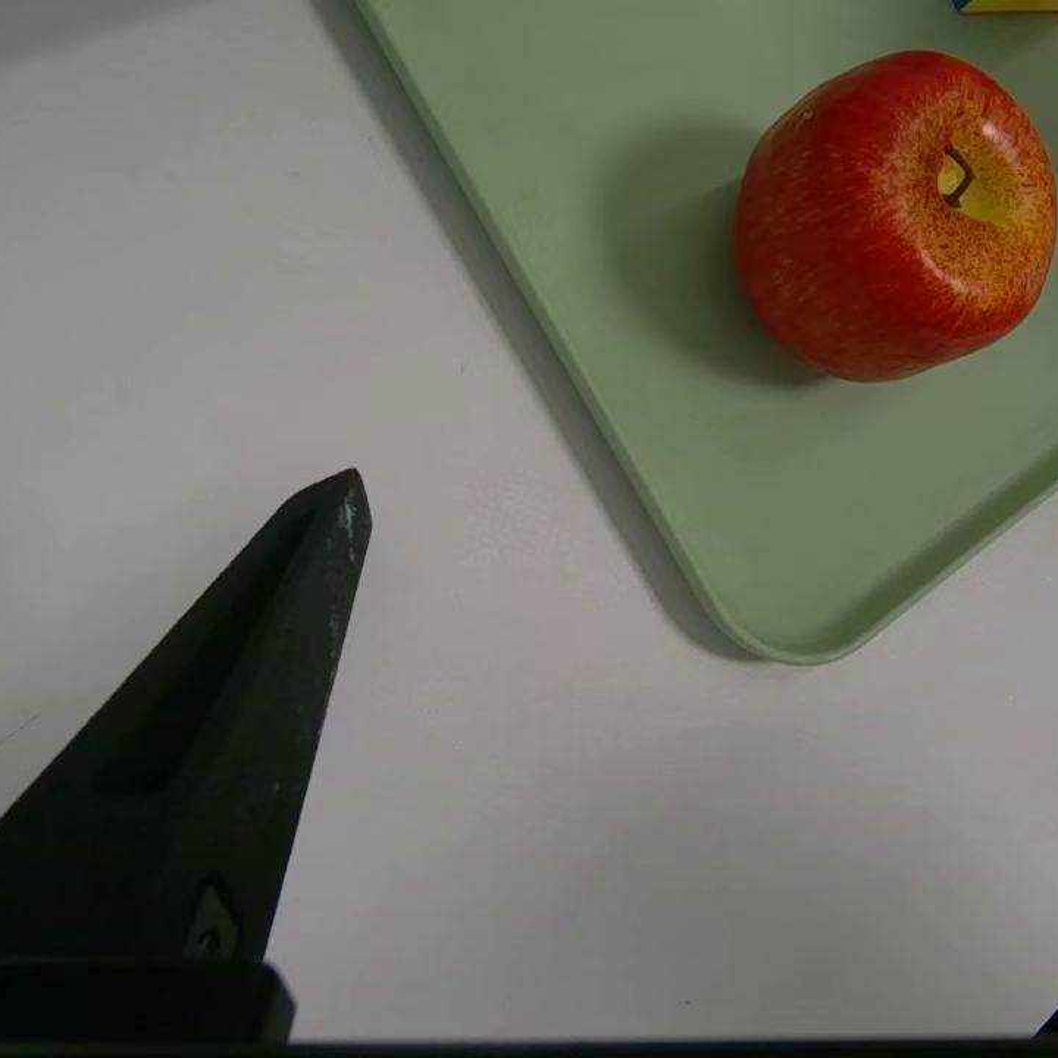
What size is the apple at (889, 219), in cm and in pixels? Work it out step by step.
True span ≈ 8.1 cm
Edges: (741, 279), (1048, 156)
Apparent span = √((1048 - 741)² + (279 - 156)²) = 331 px
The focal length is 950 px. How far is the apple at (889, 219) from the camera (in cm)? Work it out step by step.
Distance from the camera = focal length · true span / apparent span = 950 · 8.1 / 331 = 23.2 cm
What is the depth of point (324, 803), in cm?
22.0
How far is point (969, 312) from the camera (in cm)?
22.2
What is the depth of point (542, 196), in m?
0.25
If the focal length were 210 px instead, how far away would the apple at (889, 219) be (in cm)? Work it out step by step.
Distance from the camera = focal length · true span / apparent span = 210 · 8.1 / 331 = 5.1 cm
